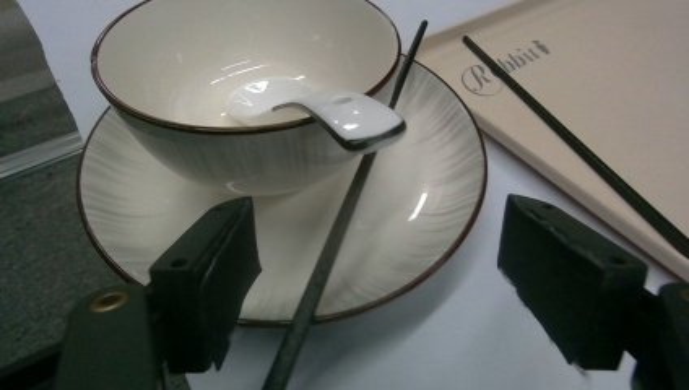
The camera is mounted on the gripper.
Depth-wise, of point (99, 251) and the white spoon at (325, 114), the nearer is the white spoon at (325, 114).
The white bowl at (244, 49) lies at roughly 178 mm from the camera.
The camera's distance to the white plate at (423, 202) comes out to 172 mm.
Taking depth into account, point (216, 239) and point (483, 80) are 236 mm apart.
